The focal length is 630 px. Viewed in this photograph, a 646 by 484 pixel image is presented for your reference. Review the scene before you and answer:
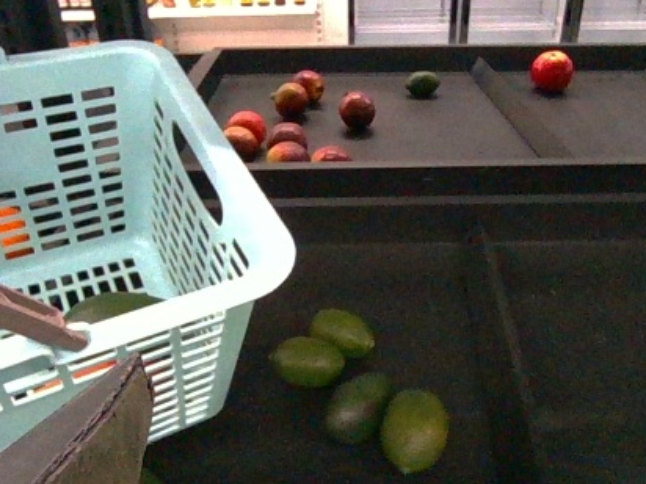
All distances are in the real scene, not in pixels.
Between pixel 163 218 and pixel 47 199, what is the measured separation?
10.1 cm

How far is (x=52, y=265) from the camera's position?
0.568m

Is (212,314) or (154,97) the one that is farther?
(154,97)

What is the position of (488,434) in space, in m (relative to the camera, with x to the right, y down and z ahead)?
(0.170, 0.198, 0.640)

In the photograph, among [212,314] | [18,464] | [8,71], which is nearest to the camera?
[18,464]

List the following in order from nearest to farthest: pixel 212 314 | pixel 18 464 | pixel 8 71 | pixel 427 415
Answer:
pixel 18 464 → pixel 212 314 → pixel 8 71 → pixel 427 415

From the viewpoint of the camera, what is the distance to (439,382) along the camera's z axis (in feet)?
2.300

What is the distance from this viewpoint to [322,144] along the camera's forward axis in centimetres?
123.6

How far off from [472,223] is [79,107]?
1.958ft

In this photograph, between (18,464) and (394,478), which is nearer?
(18,464)

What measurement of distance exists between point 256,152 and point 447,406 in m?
0.635

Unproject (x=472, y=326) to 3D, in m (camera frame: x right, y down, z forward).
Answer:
(0.188, 0.106, 0.781)

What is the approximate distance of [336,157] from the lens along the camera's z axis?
3.470 feet

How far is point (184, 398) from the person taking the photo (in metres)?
0.410

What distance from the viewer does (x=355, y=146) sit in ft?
4.027

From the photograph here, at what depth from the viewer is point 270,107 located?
141.2 centimetres

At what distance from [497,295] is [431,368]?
125mm

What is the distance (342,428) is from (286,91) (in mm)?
908

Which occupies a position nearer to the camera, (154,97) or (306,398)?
(154,97)

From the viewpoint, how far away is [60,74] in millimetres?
479

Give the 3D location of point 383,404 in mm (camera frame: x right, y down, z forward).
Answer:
(62, 166, 639)

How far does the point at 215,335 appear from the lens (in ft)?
1.203

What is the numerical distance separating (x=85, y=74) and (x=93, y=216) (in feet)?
0.436
